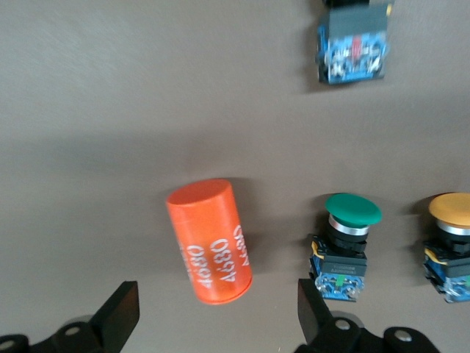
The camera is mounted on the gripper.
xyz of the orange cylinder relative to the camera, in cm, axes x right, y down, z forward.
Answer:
(-1.7, 4.1, 18.8)
